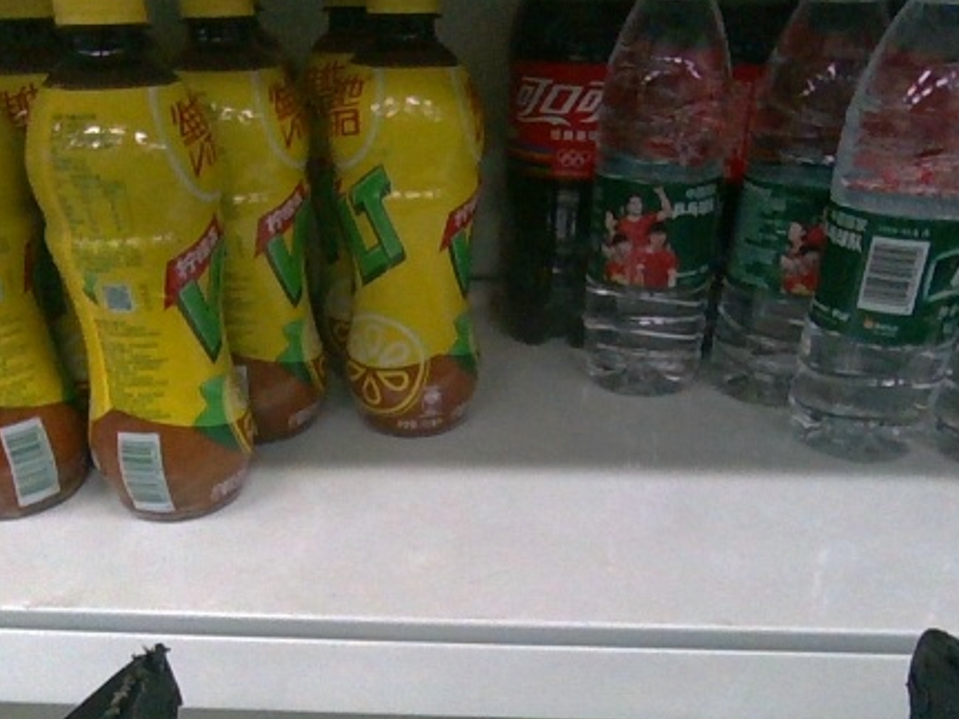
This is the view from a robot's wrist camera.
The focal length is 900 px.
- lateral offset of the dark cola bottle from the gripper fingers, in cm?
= right by 5.0
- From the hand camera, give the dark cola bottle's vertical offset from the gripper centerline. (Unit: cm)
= up by 4.0
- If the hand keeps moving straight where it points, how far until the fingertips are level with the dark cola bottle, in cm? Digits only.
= 43.4
